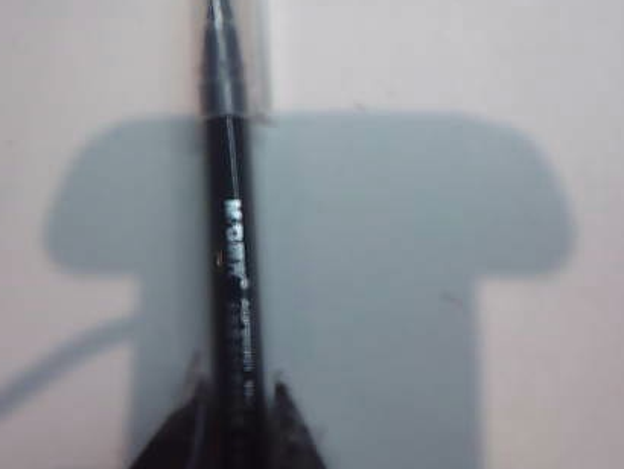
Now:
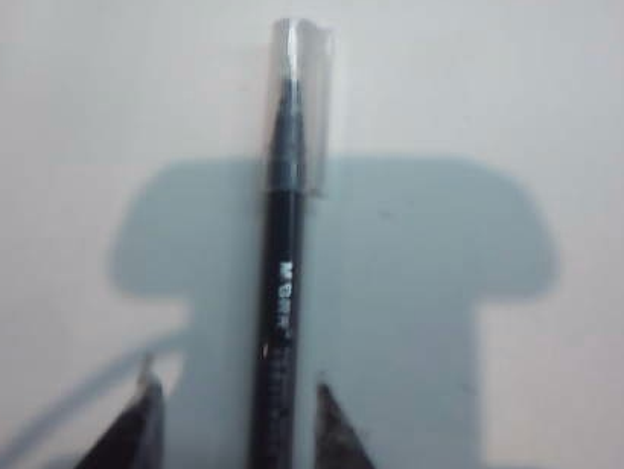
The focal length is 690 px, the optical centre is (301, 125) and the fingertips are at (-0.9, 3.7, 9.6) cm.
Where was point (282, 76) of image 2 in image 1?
out of view
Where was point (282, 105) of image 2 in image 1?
[209, 19]
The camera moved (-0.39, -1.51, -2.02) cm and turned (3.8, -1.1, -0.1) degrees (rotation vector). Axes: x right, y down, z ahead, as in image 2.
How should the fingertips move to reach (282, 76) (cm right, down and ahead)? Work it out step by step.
Same point in image 1: out of view, so can't triangulate
Depth by eye ≈ 14.5 cm
Right of the camera = (x - centre x) × depth / focal length = (282 - 301) × 14.5 / 690 = -0.4 cm
Down from the camera = (y - centre y) × depth / focal length = (76 - 125) × 14.5 / 690 = -1.0 cm
Offset = (right, down, depth) - fingertips = (-0.4, -1.0, 14.5) - (-0.9, 3.7, 9.6) = (0.5, -4.7, 4.9) cm
Would closing now pinch that exact spot? no
